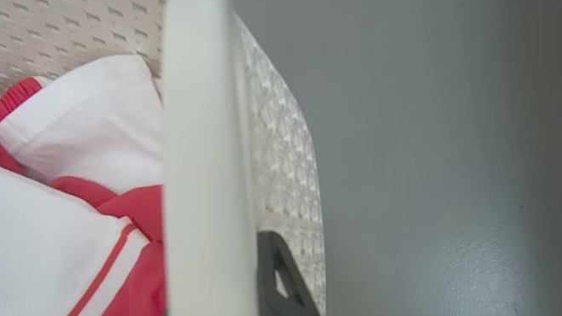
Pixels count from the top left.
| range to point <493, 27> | 192 mm |
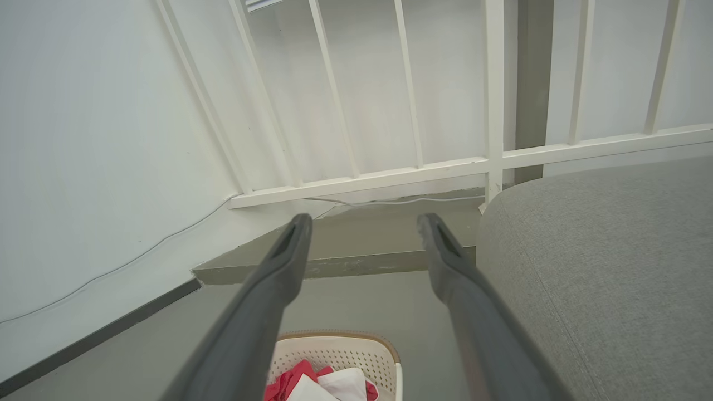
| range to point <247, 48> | 691 mm |
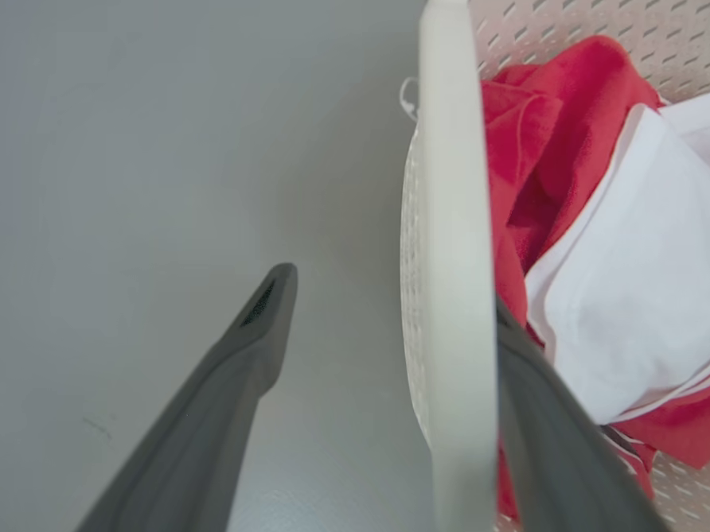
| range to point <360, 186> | 213 mm |
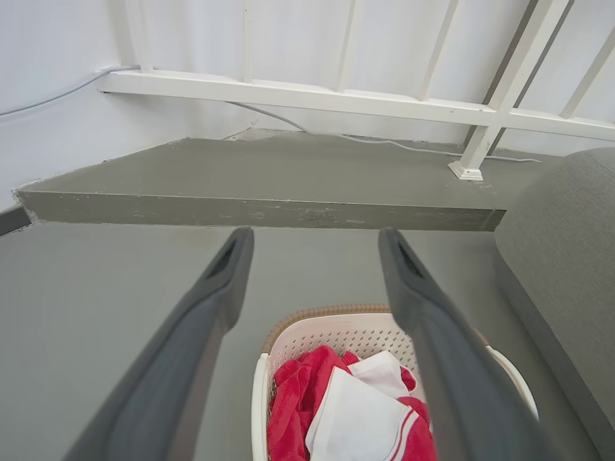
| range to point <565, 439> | 439 mm |
